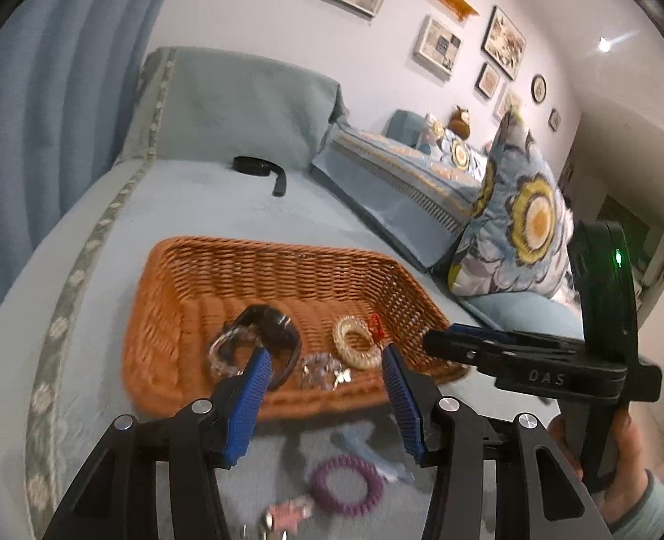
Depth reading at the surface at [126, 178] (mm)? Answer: ~553 millimeters
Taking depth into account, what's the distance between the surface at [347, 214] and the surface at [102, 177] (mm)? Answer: ~722 millimeters
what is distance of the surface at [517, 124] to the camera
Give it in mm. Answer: ~380 millimeters
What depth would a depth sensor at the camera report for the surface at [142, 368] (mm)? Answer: ~131 millimeters
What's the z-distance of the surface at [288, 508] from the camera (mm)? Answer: ~128 millimeters
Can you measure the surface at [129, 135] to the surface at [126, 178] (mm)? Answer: ~303 millimeters
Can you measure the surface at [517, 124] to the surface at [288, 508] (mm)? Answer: ~625 millimeters
